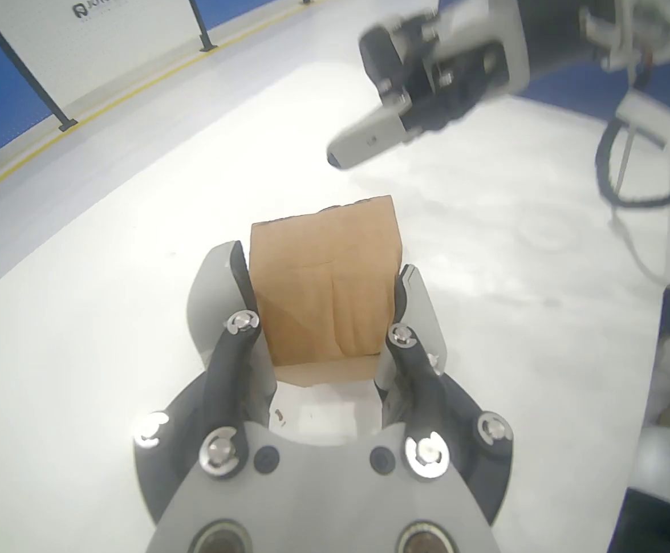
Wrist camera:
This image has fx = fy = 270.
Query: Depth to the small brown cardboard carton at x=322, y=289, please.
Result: 12.9 centimeters or so.
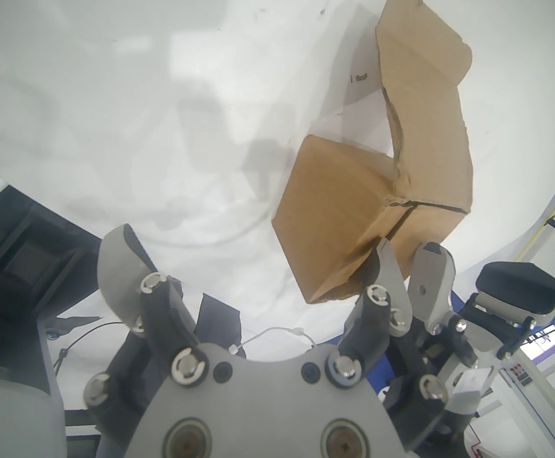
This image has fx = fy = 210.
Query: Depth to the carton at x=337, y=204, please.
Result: 11.5 centimeters or so.
